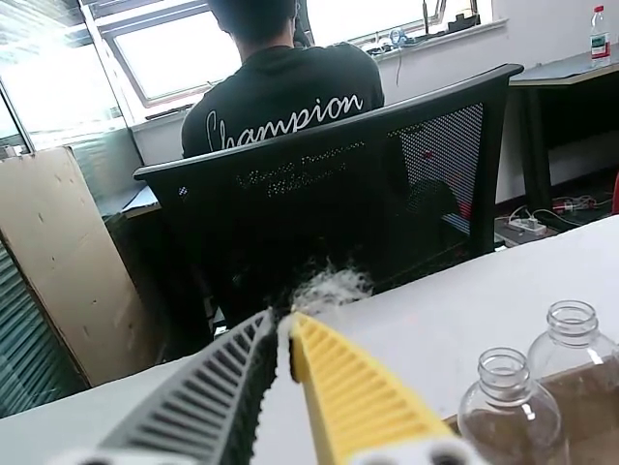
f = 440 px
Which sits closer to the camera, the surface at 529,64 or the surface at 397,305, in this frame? the surface at 397,305
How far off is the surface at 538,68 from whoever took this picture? 2.11 m
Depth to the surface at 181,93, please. 2.14 m
